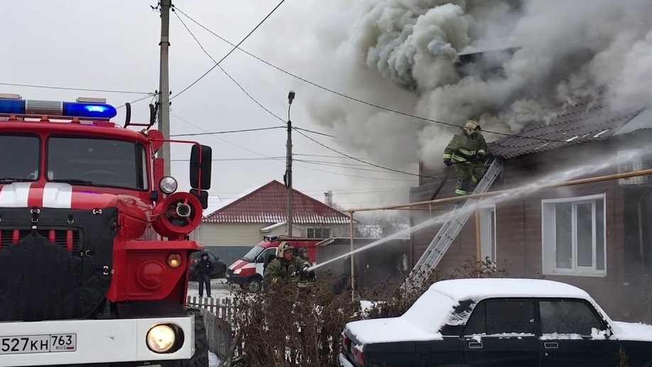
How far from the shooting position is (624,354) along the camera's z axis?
6566 mm

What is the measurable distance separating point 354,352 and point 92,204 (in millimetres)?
3128

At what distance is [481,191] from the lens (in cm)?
1328

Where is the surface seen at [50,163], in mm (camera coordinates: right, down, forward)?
(-2080, -149, 5354)

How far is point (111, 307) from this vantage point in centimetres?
449

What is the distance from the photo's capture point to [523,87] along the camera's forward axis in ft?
51.5

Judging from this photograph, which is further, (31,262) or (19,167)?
(19,167)

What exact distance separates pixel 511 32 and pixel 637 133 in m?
7.47

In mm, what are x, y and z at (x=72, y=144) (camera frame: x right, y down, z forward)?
(-1963, -302, 5487)

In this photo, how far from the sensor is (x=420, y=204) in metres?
11.8

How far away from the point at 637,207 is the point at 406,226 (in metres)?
11.4

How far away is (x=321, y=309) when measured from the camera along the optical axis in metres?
7.69

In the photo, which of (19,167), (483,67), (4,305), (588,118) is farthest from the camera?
(483,67)

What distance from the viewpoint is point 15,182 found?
5.11 m

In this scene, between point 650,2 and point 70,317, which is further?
point 650,2

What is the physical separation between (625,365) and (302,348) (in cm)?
325

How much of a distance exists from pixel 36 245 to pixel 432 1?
47.9 feet

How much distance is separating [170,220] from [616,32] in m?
11.3

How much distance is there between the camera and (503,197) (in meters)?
11.9

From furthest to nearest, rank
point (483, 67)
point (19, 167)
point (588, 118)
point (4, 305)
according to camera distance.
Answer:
point (483, 67)
point (588, 118)
point (19, 167)
point (4, 305)

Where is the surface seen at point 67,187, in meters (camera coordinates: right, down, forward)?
(-1.85, 0.03, 5.06)

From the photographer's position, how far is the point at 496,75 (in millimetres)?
16305

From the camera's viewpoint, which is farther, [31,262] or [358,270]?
[358,270]
